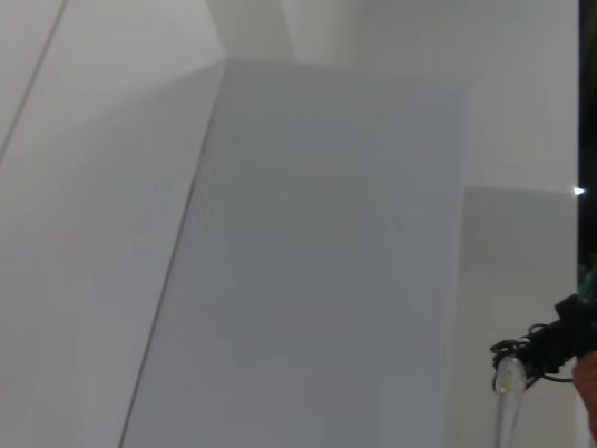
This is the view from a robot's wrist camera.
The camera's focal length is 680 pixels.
- what is distance of point [193, 349] to the camera
Report lengths in cm.
- The z-distance from the camera to point [193, 349] is 85.6 centimeters.
- Compute the depth of point [324, 286] in camera coordinates. Report lengths in cm.
- The range from the camera to point [324, 286] is 89.5 centimeters.
- What distance is there between point [324, 286] and point [526, 273]? Report lengths in cm.
- The vector from point [324, 286] to point [526, 273] has a length of 118.1 centimeters.
